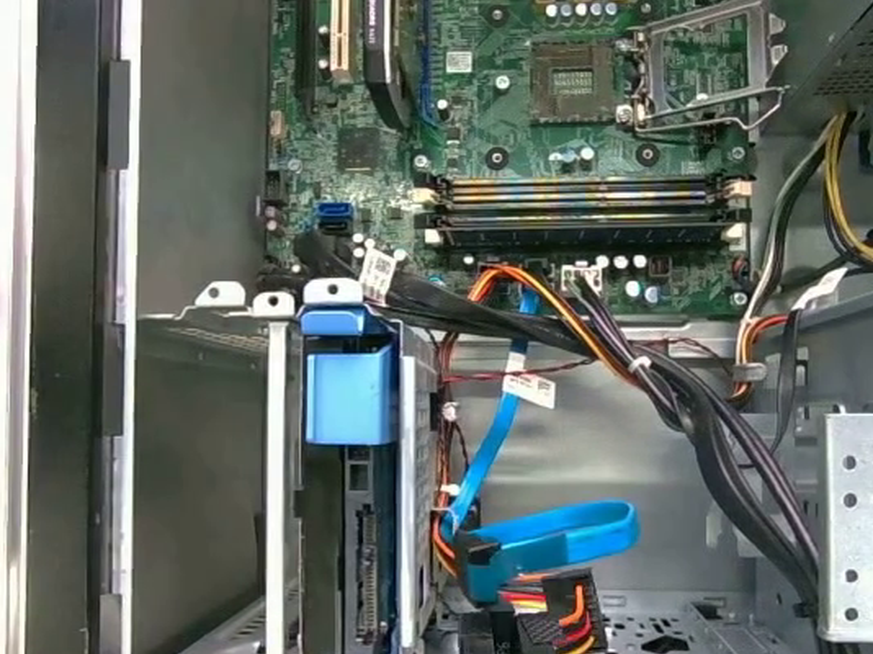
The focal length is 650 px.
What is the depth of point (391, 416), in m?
0.20
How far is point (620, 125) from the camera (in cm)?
32.3
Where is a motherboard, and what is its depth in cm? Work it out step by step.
Pixel: (455, 133)
Edge pixels: (268, 155), (751, 155)
Size in the image = 751 − 268 = 483 px
Real size ≈ 24.4 cm
Depth = focal length × real size ÷ size in the image = 650 × 24.4 ÷ 483 = 32.8 cm
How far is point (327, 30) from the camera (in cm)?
32.8
